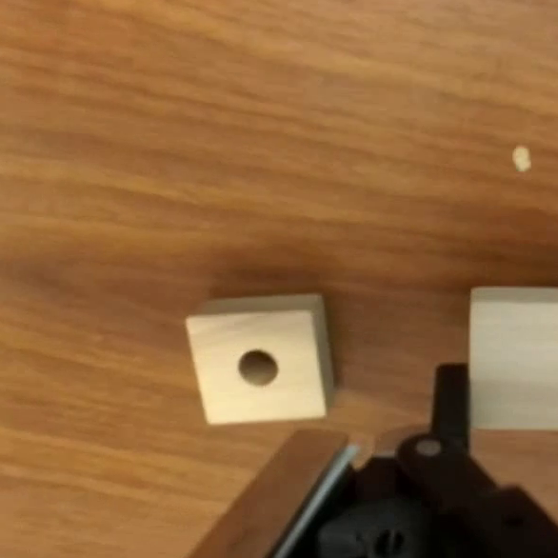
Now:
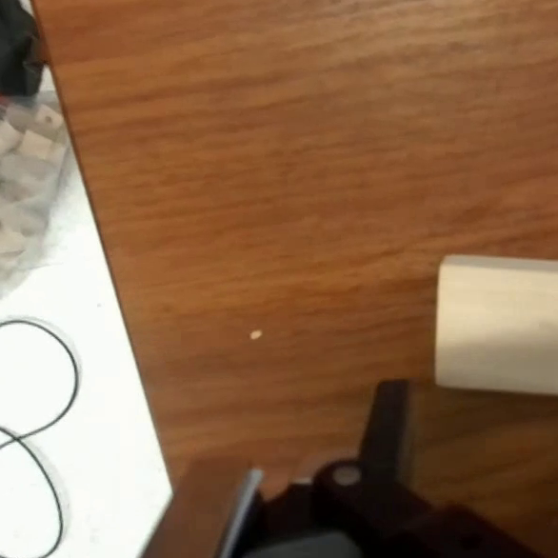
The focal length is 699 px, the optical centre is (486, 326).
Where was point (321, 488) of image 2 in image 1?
on the gripper
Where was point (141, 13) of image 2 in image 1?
out of view
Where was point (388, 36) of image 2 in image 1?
[43, 453]
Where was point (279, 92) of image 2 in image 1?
out of view
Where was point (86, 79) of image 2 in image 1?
out of view
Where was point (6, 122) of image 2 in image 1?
out of view
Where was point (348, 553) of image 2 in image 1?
on the gripper
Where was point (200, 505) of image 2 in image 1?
on the gripper
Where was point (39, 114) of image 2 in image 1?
out of view
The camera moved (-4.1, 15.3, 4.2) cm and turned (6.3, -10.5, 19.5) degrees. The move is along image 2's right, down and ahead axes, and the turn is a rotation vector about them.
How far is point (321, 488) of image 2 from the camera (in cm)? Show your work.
In image 1: it moves with the camera, so can't triangulate
Depth ≈ 11.0 cm
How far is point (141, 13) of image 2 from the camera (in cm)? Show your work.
In image 1: out of view, so can't triangulate
Depth ≈ 16.0 cm
